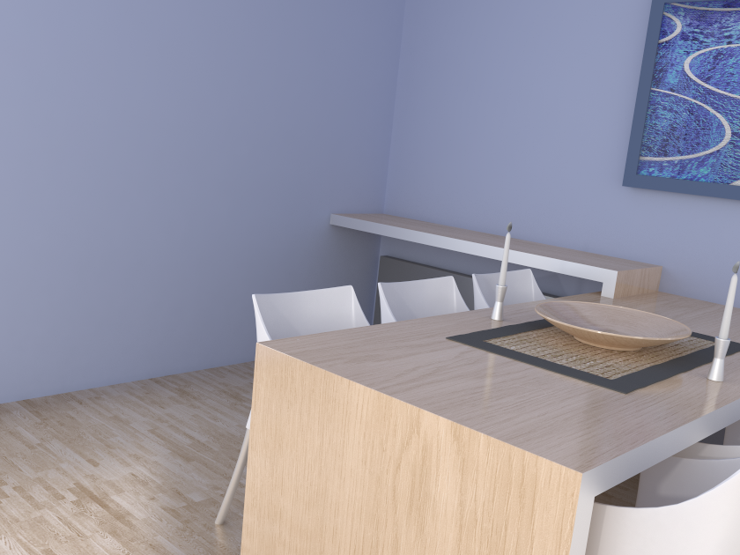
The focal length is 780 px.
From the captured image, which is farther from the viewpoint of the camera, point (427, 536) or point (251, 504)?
point (251, 504)

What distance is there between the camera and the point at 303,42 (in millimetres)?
4241

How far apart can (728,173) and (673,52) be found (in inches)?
24.3

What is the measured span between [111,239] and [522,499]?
2.64 m

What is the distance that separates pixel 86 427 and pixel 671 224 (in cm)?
279

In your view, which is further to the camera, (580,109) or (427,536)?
(580,109)

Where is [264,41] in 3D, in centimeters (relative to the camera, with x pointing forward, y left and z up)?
(406, 55, 122)

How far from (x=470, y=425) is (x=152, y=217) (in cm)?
253

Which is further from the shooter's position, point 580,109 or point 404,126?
point 404,126

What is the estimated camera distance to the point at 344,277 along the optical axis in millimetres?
4825

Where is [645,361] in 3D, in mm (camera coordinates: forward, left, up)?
(2380, -835, -256)

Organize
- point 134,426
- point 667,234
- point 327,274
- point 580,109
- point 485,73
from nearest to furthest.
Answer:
point 134,426
point 667,234
point 580,109
point 485,73
point 327,274

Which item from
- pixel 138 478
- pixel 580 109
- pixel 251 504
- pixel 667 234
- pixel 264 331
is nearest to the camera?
pixel 251 504

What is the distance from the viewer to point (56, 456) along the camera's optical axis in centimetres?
295

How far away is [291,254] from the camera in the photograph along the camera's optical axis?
14.7ft

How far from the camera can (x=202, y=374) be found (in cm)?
409

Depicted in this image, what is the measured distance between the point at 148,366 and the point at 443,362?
7.28 ft

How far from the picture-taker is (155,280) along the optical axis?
3856mm

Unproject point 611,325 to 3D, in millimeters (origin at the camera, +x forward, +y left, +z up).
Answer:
(2709, -835, -166)

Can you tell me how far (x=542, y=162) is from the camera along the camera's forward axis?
4163 millimetres

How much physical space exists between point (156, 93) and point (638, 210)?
7.77 ft

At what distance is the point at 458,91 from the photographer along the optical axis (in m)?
4.51

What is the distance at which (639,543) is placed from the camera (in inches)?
62.3
